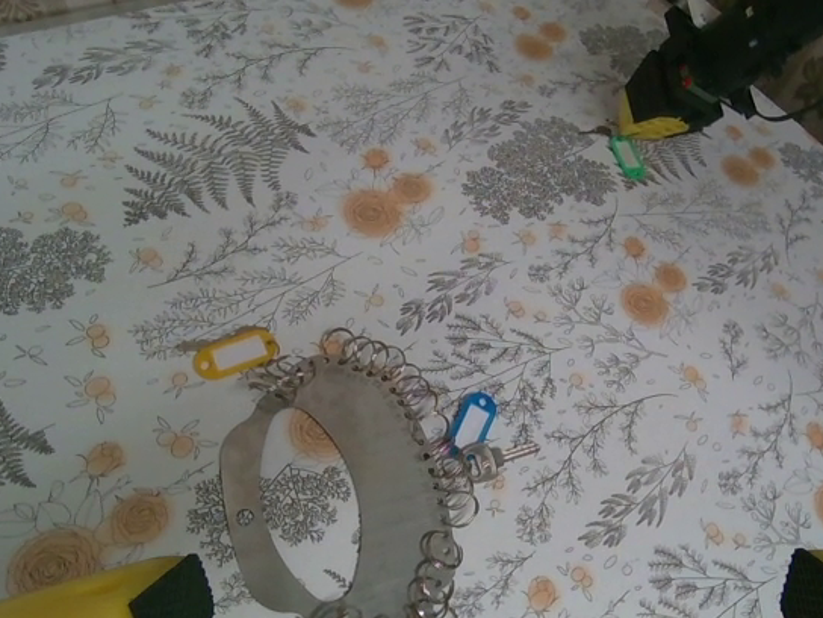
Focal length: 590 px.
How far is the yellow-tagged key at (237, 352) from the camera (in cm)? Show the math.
Real size ≈ 4.8 cm
Edge pixels: (196, 368), (274, 339)
Size in the image = √((274 - 196)² + (368 - 339)²) = 83 px
Depth = focal length × real size / size in the image = 590 × 4.8 / 83 = 34.1 cm
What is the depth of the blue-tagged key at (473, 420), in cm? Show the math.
Real size ≈ 3.9 cm
Edge pixels: (464, 446), (485, 392)
Size in the image = √((485 - 464)² + (446 - 392)²) = 58 px
Depth = focal length × real size / size in the image = 590 × 3.9 / 58 = 39.7 cm
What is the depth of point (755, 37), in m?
0.425
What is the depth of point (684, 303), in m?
0.472
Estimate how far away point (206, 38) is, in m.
0.485
